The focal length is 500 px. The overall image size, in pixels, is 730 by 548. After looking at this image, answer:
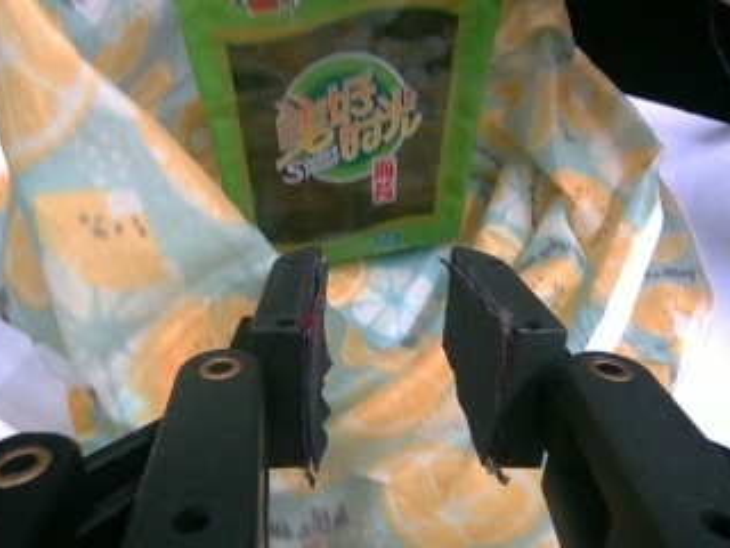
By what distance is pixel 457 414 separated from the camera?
15.9cm

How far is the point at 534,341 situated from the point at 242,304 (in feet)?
0.22

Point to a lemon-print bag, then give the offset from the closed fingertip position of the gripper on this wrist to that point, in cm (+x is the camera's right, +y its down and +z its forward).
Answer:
(85, 229), offset (-6.3, -1.6, -1.3)

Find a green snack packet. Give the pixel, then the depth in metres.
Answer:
(347, 113), 0.180 metres

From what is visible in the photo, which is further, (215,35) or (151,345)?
(215,35)

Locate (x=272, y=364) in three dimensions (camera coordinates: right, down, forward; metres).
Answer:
(-0.013, 0.013, 0.071)

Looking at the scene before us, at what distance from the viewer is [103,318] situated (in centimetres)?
10.0

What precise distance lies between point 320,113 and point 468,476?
0.13 meters

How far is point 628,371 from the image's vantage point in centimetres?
6.4

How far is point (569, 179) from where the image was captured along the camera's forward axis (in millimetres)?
216

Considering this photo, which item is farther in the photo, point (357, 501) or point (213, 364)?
point (357, 501)

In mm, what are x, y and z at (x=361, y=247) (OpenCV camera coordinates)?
(-2, -12, 227)

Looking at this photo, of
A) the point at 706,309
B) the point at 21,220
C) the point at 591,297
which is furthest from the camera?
the point at 706,309

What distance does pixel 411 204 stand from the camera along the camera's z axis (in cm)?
21.8

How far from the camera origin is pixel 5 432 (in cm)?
14.4

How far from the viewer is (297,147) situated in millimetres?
184

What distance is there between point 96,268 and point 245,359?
0.05m

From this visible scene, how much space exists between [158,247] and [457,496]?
103mm

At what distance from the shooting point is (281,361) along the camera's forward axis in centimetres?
7.1
